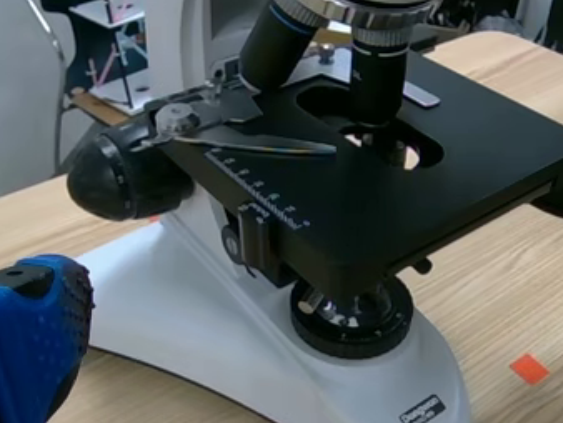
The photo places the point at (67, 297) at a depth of 106 mm.
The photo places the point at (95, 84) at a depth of 1337 mm.
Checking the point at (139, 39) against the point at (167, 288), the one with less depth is the point at (167, 288).
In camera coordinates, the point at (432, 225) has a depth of 224 mm.
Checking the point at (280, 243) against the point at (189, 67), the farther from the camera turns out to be the point at (189, 67).
